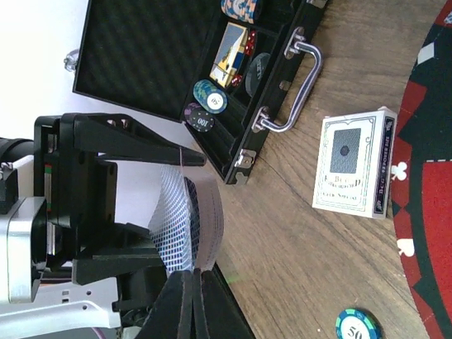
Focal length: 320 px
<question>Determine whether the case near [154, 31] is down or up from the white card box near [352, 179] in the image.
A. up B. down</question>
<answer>A.</answer>
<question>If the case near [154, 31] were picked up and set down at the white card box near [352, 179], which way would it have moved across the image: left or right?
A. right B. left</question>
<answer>A.</answer>
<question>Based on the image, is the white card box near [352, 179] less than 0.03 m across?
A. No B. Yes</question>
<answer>A.</answer>
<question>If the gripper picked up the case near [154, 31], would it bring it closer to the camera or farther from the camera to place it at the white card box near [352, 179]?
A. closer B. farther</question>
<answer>A.</answer>
